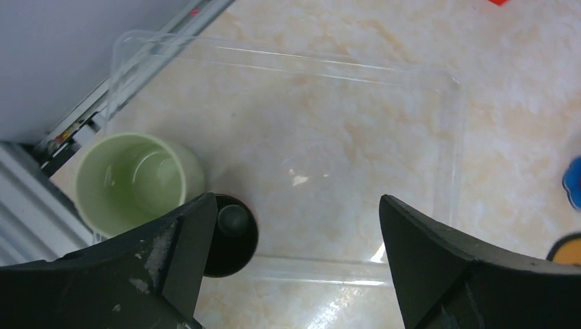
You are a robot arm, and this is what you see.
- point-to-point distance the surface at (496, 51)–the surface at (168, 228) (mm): 407
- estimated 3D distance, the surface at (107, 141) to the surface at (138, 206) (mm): 92
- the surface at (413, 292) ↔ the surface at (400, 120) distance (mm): 266
